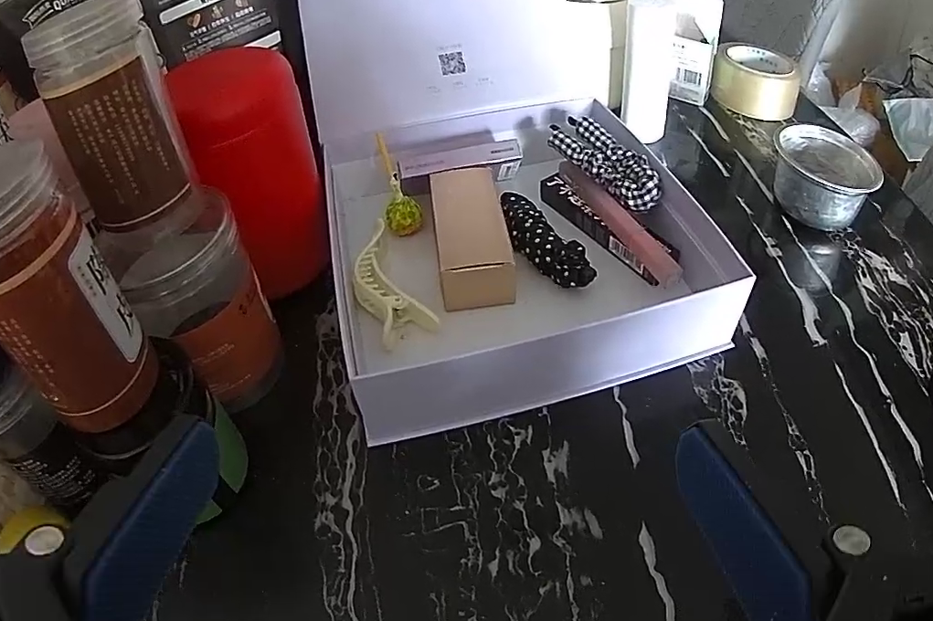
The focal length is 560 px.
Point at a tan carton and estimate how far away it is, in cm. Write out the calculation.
Pixel: (473, 239)
Edges: (436, 243), (507, 234)
Apparent span = √((507 − 436)² + (243 − 234)²) = 72 px
Real span ≈ 4.3 cm
Depth = focal length × real span ÷ apparent span = 560 × 4.3 ÷ 72 = 33.4 cm
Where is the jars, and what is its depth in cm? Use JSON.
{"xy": [53, 299], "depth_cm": 16.7}
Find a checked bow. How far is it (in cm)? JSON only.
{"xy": [606, 162], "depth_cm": 38.0}
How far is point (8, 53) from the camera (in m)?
0.27
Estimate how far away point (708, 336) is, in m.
0.30
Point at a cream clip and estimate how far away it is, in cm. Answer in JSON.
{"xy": [386, 285], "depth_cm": 34.4}
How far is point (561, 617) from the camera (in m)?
0.21
